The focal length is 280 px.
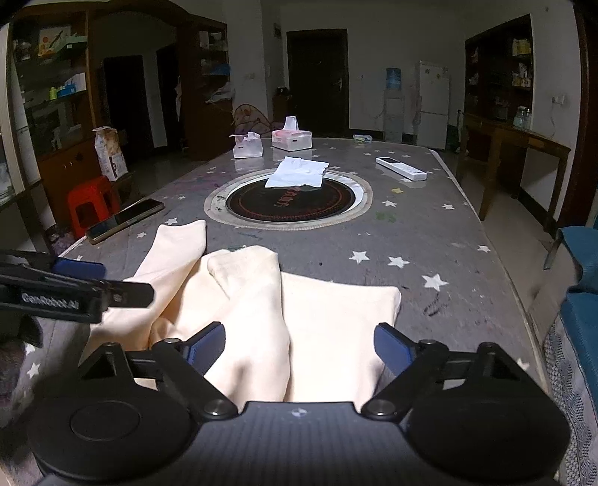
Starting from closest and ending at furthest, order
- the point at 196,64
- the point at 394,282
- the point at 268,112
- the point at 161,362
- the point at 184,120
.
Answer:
the point at 161,362, the point at 394,282, the point at 196,64, the point at 184,120, the point at 268,112

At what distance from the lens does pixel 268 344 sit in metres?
0.200

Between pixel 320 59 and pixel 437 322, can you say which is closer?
pixel 437 322

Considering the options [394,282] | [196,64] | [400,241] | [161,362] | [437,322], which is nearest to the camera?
[161,362]

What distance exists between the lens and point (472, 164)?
126.30 inches

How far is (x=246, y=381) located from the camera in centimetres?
17.9

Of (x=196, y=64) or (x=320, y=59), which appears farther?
(x=320, y=59)

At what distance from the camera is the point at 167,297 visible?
237 millimetres

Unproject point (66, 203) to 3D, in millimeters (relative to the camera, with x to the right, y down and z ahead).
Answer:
(-1707, -406, 1480)

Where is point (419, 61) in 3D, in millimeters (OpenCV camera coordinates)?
(1879, -3082, 3219)

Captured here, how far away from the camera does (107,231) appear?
1.333ft

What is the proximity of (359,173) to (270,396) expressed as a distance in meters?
0.540

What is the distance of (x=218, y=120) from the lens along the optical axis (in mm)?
3607

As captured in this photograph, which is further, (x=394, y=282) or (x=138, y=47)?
(x=138, y=47)

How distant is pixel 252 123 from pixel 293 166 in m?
3.744

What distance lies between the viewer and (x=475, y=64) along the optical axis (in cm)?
285.8

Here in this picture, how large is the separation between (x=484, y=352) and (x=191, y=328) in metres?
0.227

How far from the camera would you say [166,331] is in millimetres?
219

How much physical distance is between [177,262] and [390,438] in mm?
316

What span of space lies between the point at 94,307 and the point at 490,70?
14.847ft

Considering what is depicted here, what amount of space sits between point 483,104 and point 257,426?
4.669 m

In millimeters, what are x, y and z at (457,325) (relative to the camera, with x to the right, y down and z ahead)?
(150, 63, 227)

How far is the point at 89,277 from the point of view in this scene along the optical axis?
0.173 meters
